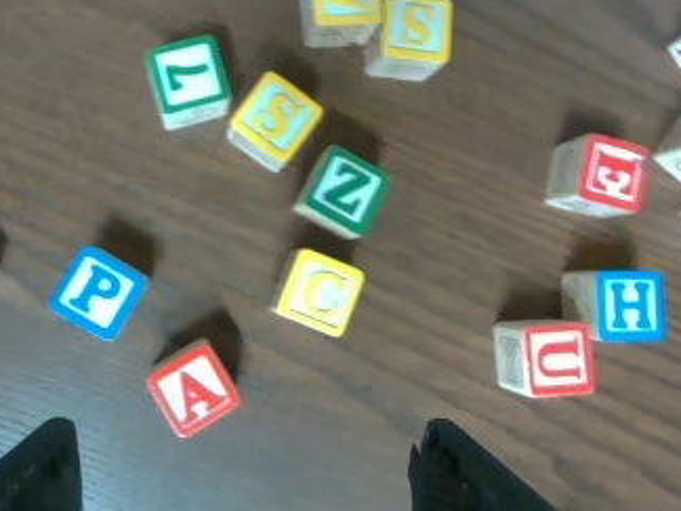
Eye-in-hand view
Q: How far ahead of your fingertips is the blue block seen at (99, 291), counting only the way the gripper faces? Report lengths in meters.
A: 0.168 m
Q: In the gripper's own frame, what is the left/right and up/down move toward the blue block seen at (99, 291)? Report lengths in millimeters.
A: 58 mm left, 78 mm down
